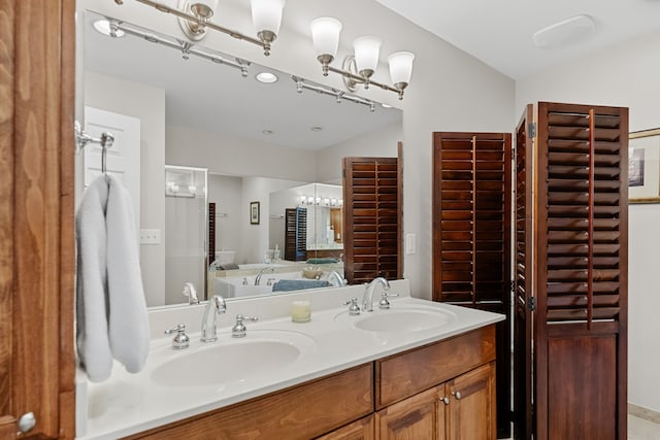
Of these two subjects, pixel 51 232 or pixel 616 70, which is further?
pixel 616 70

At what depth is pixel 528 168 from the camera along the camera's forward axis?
1.75 m

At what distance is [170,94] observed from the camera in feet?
4.86

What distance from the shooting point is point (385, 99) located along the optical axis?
213 cm

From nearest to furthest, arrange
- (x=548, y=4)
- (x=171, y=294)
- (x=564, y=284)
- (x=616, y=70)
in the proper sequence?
(x=171, y=294) < (x=564, y=284) < (x=548, y=4) < (x=616, y=70)

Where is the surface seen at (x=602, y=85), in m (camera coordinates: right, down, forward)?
(1.85, -0.92, 2.52)

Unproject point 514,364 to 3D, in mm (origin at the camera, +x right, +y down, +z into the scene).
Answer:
(1020, 800, 2059)

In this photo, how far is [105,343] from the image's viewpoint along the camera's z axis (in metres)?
0.76

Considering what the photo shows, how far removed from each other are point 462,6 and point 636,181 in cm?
158

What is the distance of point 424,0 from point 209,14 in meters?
1.29

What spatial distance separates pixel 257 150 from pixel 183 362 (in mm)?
957

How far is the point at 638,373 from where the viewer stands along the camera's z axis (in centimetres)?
237

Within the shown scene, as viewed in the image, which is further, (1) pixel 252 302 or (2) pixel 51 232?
(1) pixel 252 302

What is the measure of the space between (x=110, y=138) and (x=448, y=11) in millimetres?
2055

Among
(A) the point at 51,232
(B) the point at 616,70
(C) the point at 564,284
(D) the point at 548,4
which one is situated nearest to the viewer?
(A) the point at 51,232

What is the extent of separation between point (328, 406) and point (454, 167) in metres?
1.52

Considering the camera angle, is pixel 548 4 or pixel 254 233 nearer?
pixel 254 233

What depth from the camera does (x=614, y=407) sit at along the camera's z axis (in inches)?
69.9

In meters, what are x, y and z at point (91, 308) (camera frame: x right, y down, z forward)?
(-0.48, 0.18, 0.75)

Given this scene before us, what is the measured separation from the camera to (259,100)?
5.60ft

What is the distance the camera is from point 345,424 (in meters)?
1.16

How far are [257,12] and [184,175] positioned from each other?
723mm

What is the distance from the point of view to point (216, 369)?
4.12 ft
